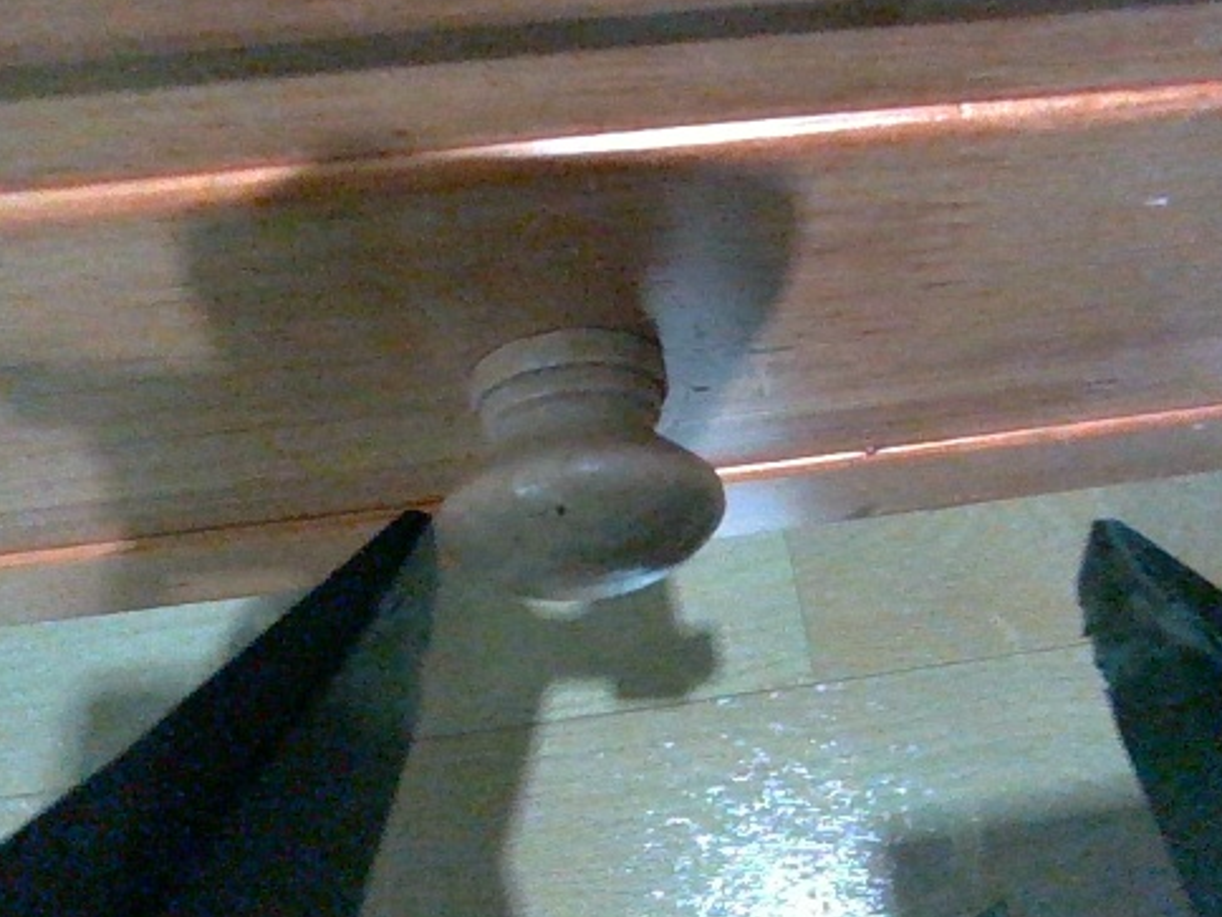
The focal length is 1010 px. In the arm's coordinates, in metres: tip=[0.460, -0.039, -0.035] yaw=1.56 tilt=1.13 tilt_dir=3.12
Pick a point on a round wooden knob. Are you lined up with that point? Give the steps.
Round wooden knob: at (584, 481)
Spot straight below the gripper: (655, 902)
Offset right in the image ≈ -0.016 m
Offset up in the image ≈ -0.004 m
Image right, in the arm's axes = (cos(yaw), sin(yaw)) = (cos(1.56), sin(1.56)) = (0.011, 1.000)
Image up, in the arm's axes = (-sin(yaw), cos(yaw)) = (-1.000, 0.011)
Move = offset right × image right + offset up × image up = -0.016 × (0.011, 1.000) + (-0.004) × (-1.000, 0.011) = (0.004, -0.016) m
New position = tip + move = (0.460, -0.039) + (0.004, -0.016) = (0.464, -0.055) m
Length of the move = √(0.004² + (-0.016)²) = 0.016 m
Lined up (within 0.02 m)? 0.016 < 0.02, so yes
